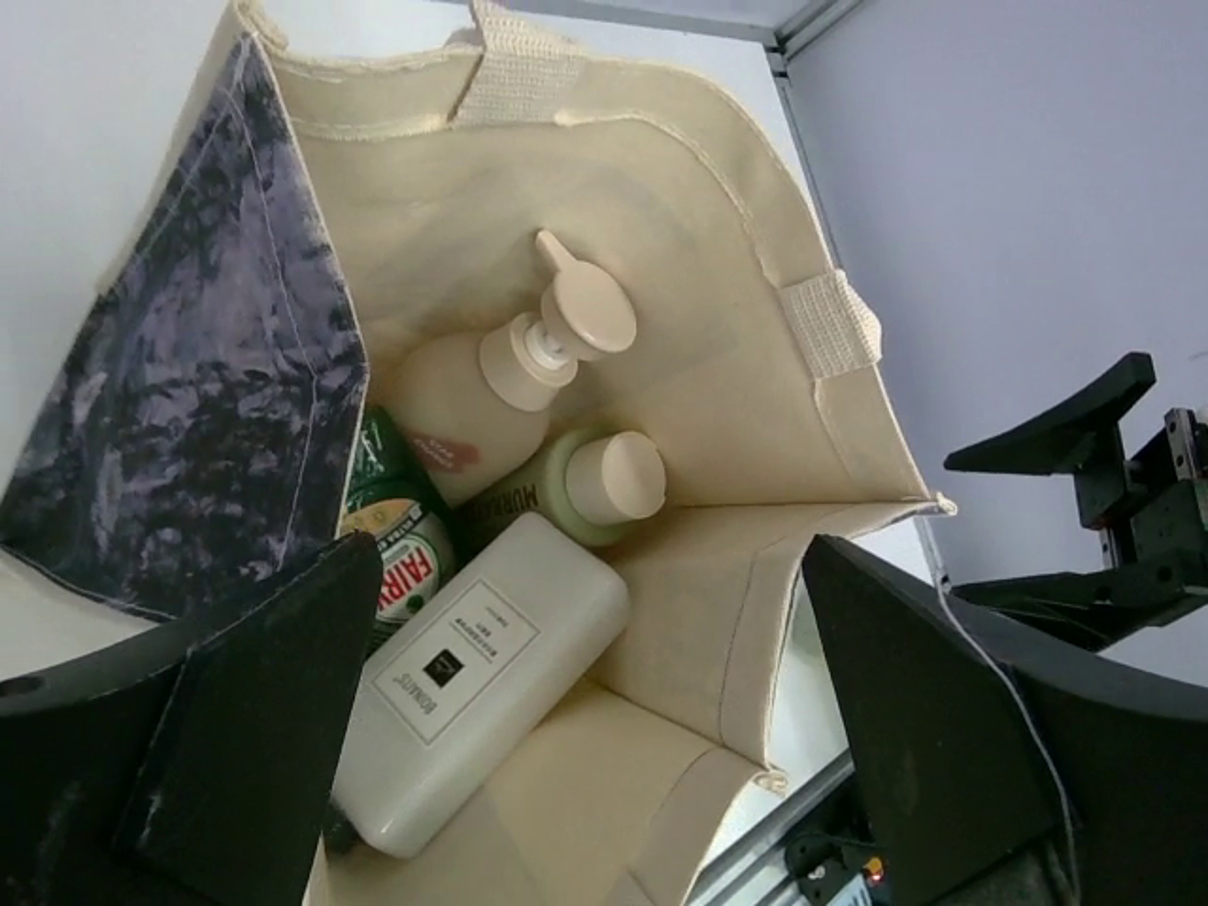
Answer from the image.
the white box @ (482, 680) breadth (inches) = 3.1
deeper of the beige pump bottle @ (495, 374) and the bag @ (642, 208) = beige pump bottle
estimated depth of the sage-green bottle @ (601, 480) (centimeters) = 38.4
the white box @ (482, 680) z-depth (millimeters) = 339
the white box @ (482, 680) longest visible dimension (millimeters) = 159
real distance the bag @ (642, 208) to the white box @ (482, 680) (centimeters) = 22.2
